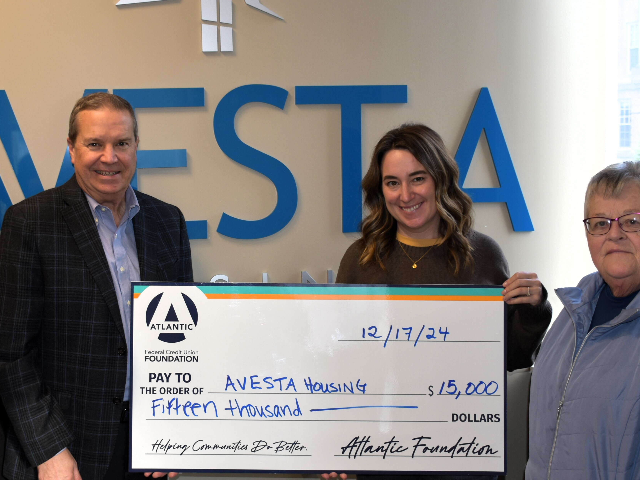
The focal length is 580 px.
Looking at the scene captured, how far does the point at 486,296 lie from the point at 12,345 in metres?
1.47

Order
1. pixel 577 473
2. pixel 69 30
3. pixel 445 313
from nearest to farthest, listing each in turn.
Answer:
pixel 577 473 → pixel 445 313 → pixel 69 30

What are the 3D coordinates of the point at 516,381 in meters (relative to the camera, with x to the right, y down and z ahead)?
(0.94, 0.68, 2.78)

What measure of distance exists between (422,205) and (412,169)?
0.13m

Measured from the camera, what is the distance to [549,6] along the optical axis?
287 centimetres

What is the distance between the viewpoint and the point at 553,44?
2.89 metres

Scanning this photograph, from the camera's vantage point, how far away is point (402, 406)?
1.87 meters

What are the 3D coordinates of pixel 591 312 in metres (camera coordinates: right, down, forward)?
(0.79, 0.21, 1.71)

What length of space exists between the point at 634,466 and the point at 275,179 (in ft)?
6.04

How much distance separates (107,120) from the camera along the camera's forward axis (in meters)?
1.81

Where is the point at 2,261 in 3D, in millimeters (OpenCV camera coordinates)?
(-973, 65, 1726)

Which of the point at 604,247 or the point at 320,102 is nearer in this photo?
the point at 604,247

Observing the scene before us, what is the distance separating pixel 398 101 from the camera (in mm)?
2787

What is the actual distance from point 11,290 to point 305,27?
178cm

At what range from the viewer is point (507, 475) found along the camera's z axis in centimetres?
288

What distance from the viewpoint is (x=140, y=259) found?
6.30 feet

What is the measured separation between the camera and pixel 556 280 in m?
2.97

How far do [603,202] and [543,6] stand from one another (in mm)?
1676

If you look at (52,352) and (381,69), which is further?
(381,69)

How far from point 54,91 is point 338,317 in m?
1.78

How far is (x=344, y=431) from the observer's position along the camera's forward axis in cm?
188

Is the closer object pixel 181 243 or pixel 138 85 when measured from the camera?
pixel 181 243

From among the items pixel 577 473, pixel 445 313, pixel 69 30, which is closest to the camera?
pixel 577 473
